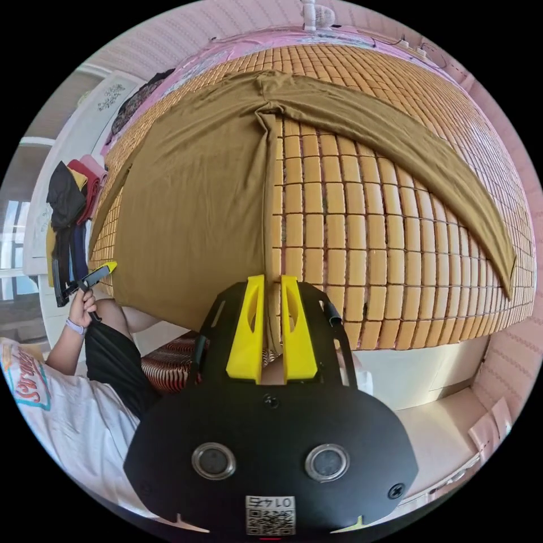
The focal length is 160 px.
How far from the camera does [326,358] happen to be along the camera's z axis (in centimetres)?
6.2

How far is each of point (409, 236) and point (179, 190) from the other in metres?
0.317

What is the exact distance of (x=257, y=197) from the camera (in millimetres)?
171

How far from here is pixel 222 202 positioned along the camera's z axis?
183mm

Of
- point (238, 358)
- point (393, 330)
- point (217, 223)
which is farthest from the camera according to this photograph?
point (217, 223)

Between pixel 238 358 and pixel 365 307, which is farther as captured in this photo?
pixel 365 307

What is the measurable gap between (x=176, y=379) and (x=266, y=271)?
0.307 metres

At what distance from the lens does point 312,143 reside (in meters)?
0.148

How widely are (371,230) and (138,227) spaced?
0.380 meters

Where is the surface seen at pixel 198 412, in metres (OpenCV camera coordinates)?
(-0.026, 0.046, 0.039)

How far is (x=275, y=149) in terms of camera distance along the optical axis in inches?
6.33

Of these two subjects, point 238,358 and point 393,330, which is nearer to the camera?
point 238,358

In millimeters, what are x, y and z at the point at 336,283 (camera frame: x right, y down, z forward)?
(65, 6, 154)

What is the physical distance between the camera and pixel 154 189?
22.4 centimetres

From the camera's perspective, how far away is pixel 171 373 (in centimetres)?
26.7

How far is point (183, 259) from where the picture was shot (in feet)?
0.672

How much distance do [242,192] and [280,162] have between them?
0.194ft

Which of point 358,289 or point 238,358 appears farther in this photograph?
point 358,289

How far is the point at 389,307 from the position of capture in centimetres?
13.7

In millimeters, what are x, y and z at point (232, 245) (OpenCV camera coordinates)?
(-49, -37, 183)

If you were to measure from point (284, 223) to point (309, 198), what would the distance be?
0.039 metres

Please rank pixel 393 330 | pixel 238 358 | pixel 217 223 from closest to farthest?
1. pixel 238 358
2. pixel 393 330
3. pixel 217 223

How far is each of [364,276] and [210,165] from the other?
9.80 inches
